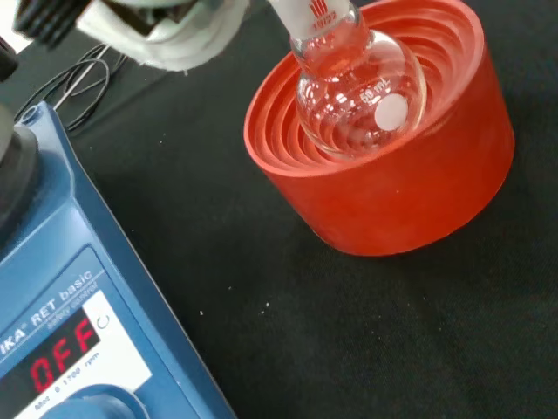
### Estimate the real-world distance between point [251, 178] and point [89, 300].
Around 0.112 meters

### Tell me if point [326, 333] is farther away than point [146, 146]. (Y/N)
N

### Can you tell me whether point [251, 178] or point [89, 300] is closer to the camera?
Point [89, 300]

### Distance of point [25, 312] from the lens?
Around 0.198 meters

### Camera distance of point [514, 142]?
Around 0.207 meters

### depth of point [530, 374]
Around 0.153 meters

